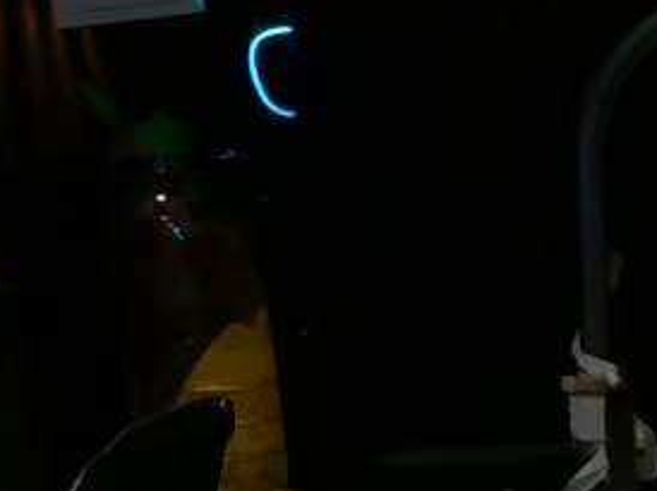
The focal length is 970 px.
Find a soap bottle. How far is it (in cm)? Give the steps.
Location: (197, 319)
Edges: (131, 380), (274, 362)
Span in the image = √((274 - 131)² + (380 - 362)²) = 144 px
Real span ≈ 7.4 cm
Depth = focal length · real span / span in the image = 970 · 7.4 / 144 = 49.8 cm
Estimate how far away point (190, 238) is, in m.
0.465
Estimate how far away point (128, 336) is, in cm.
48.3
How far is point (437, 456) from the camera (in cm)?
56.1
